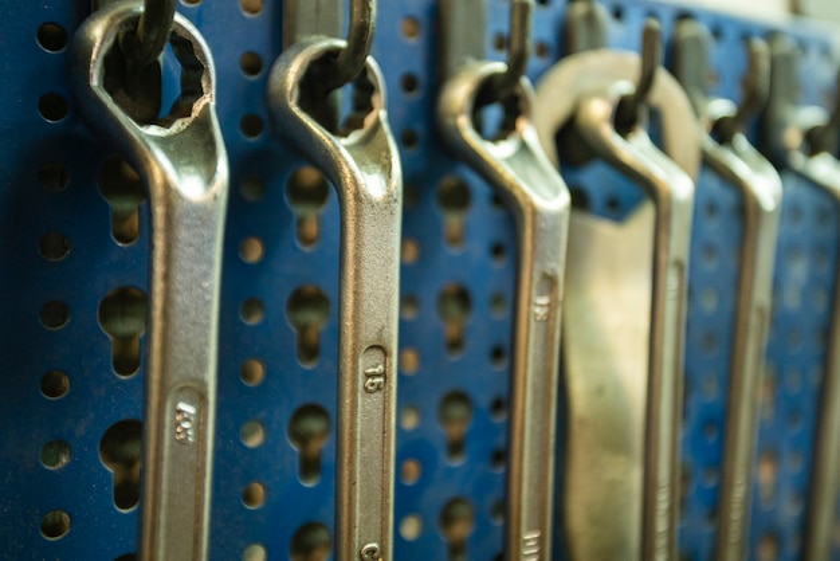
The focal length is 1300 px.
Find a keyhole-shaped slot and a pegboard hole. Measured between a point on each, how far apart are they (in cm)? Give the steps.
Keyhole-shaped slot: pixel (124, 326), depth ≈ 28.4 cm
Pegboard hole: pixel (122, 197), depth ≈ 28.2 cm
Gap across the image ≈ 2.8 cm
Depth gap = 28.4 - 28.2 = 0.2 cm
Total distance = sqrt(gap across the image^2 + depth gap^2) = sqrt(2.8^2 + 0.2^2) = 2.8 cm
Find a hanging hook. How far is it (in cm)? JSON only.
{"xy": [644, 75], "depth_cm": 32.0}
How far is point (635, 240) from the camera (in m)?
0.345
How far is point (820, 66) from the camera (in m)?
0.401
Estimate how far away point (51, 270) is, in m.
0.275
